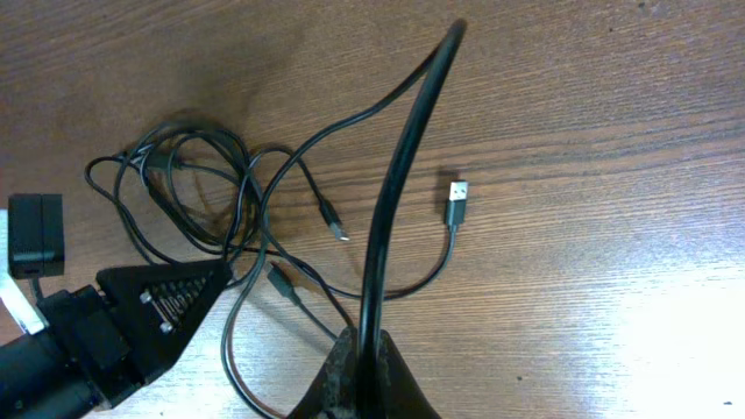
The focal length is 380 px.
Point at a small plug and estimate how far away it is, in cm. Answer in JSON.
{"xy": [330, 214], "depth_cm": 28.0}
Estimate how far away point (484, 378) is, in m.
0.271
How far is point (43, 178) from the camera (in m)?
0.352
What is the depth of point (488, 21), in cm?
23.7
